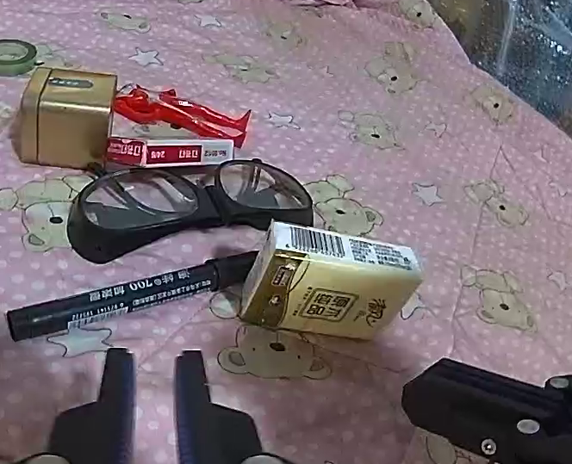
What's the camera depth reading for the spot at <177, 110>? Report lengths in cm. Leave out the unit. 35.9
does the spot at <371, 194> sit closer to the lens than the spot at <208, 333> does
Yes or no? no
Tell me the distance from the camera to the spot at <467, 433>. Report lengths in cm. Leave out the unit. 15.0
Along the viewing direction, how far away is the spot at <241, 306>? Report lengths in cm. Leave out the unit. 26.5
Which is closer: the spot at <85, 15>, the spot at <462, 293>? spot at <462, 293>
